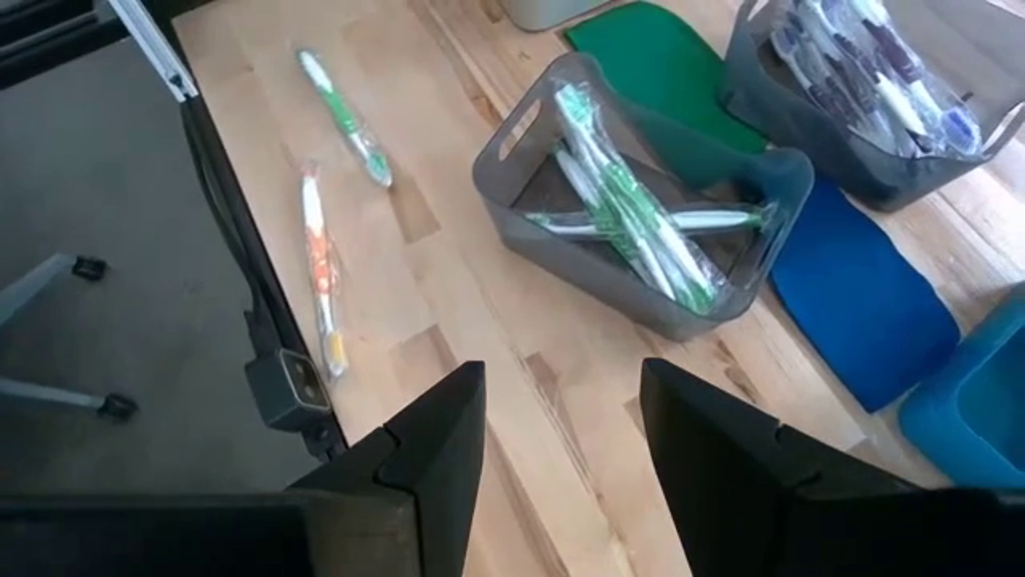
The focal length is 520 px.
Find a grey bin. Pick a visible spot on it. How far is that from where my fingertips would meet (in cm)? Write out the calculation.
Where the fingertips would meet: at (572, 376), depth ≈ 10.9 cm
Grey bin: at (692, 170), depth ≈ 41.9 cm
Forward = object depth - fingertip depth = 41.9 - 10.9 = 31.0 cm
Right of the fingertips ≈ 12.7 cm
Down from the fingertips ≈ -11.3 cm
Straight-line distance = √(forward² + right² + down²) = √(31.0² + 12.7² + (-11.3)²) = 35.4 cm
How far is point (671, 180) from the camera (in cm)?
42.6
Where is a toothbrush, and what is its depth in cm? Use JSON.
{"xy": [346, 121], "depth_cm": 46.0}
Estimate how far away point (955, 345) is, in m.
0.367
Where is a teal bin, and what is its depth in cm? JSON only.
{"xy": [977, 459], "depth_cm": 29.7}
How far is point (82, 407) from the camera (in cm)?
122.3
